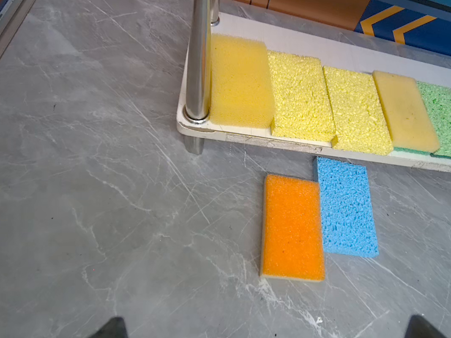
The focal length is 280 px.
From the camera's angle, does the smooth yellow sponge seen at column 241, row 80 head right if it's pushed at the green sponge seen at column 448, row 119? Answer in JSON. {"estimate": "yes"}
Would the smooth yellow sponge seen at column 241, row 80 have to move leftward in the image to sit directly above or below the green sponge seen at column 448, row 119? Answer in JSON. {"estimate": "no"}
